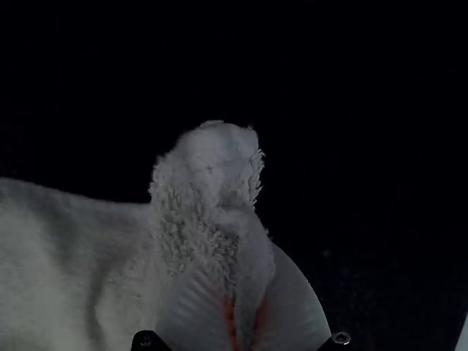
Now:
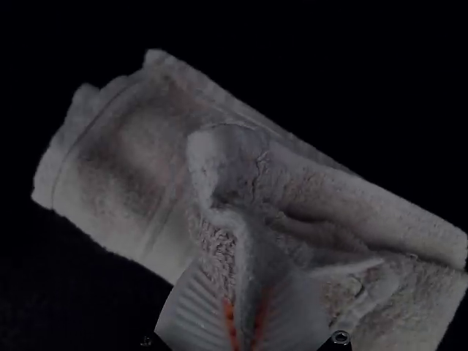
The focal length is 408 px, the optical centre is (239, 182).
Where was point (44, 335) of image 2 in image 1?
out of view
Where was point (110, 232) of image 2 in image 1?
out of view
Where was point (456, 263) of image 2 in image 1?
out of view
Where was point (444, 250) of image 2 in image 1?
out of view
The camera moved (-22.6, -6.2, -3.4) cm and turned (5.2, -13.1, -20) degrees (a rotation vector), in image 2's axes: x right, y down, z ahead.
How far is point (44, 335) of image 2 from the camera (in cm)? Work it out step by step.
In image 1: out of view, so can't triangulate
Depth ≈ 21.1 cm
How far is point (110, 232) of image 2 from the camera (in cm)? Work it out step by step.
In image 1: out of view, so can't triangulate
Depth ≈ 18.4 cm
